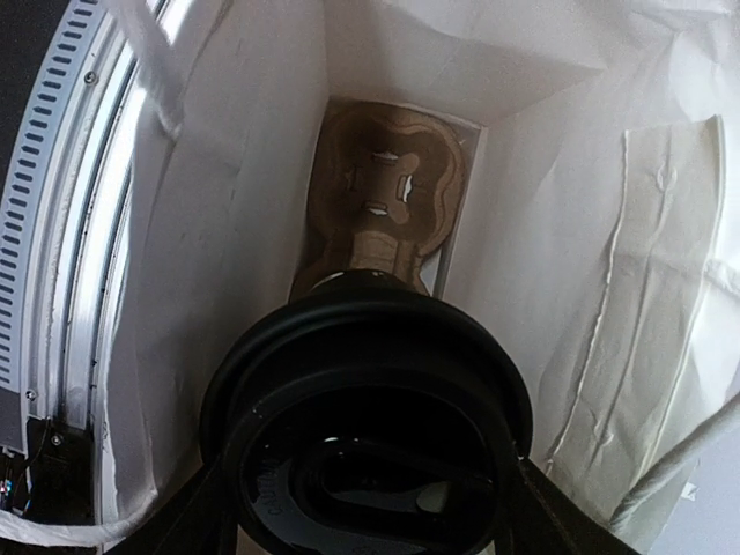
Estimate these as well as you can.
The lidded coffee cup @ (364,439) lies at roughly 8 cm from the camera.
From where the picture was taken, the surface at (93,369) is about 28 cm away.
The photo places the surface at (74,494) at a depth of 28 cm.
